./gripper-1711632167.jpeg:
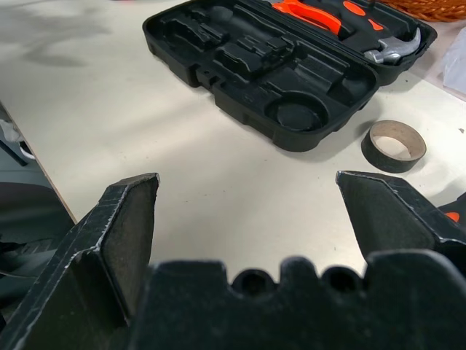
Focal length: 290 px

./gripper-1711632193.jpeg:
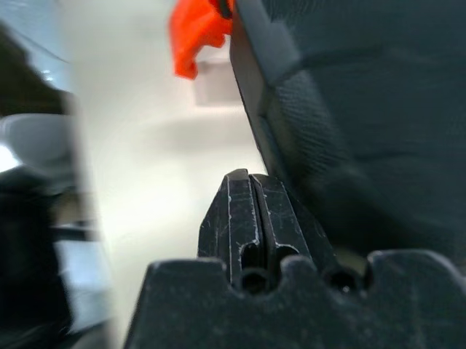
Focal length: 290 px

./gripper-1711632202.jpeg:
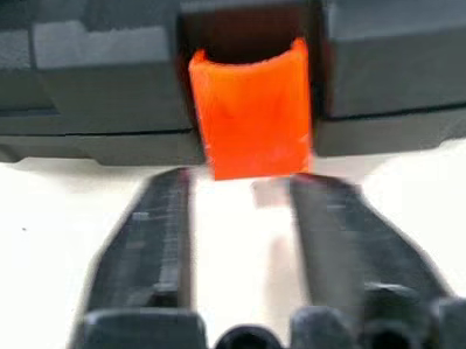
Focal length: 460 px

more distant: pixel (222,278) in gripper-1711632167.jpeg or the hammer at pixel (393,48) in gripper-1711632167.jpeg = hammer at pixel (393,48) in gripper-1711632167.jpeg
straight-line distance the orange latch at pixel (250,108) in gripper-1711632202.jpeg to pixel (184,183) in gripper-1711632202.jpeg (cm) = 3.0
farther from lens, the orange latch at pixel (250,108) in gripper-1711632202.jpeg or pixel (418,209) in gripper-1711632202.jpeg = pixel (418,209) in gripper-1711632202.jpeg
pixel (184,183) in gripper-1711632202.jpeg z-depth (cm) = 10.0
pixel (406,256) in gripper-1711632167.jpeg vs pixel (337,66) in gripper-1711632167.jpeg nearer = pixel (406,256) in gripper-1711632167.jpeg
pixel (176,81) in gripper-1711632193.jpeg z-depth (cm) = 15.8
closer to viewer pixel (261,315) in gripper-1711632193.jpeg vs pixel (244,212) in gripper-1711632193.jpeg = pixel (261,315) in gripper-1711632193.jpeg
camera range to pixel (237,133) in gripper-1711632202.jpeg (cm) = 12.3
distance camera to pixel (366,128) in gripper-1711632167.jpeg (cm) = 28.5
